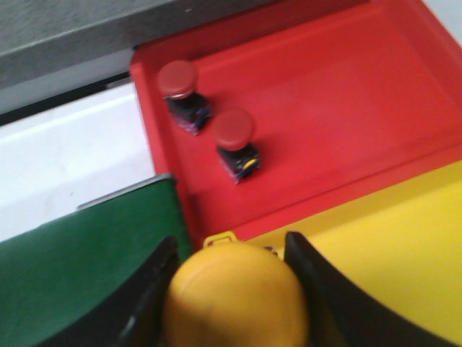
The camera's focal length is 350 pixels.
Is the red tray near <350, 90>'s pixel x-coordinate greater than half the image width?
yes
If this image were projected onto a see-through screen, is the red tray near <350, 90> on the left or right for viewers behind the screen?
left
